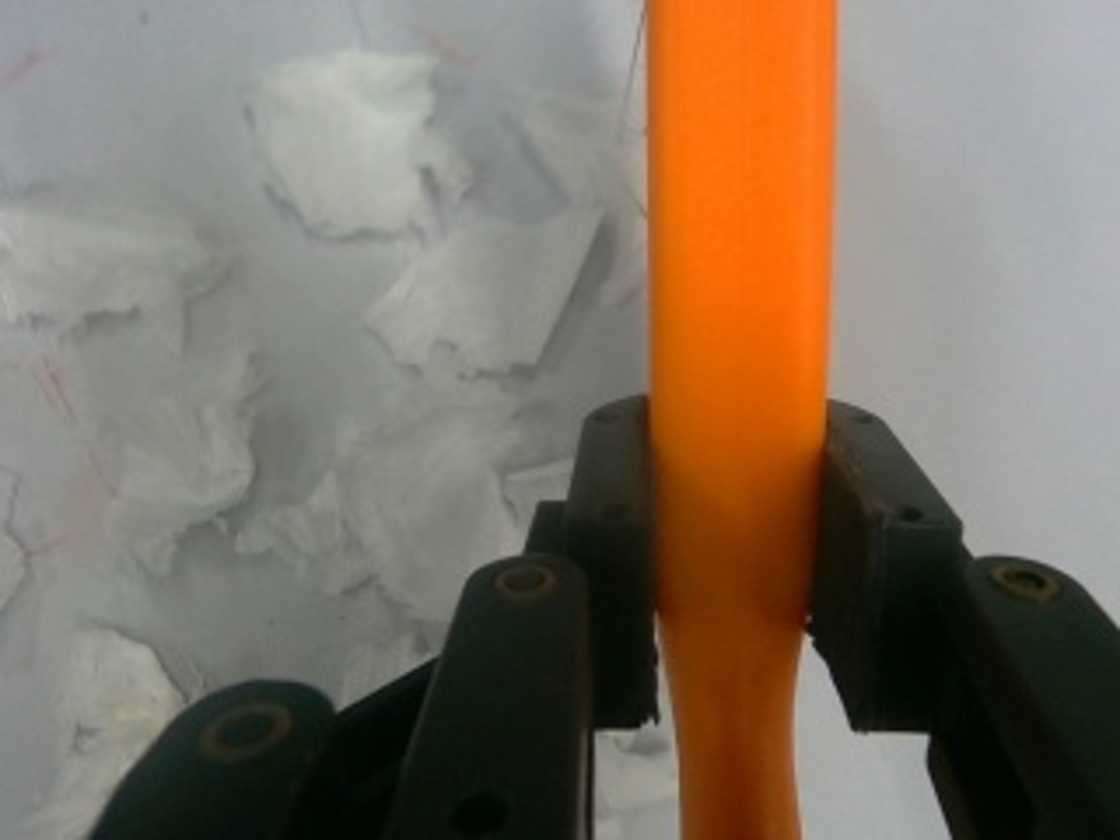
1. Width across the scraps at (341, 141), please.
Something like 0.041 metres.
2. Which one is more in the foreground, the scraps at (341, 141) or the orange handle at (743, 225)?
The orange handle, I think.
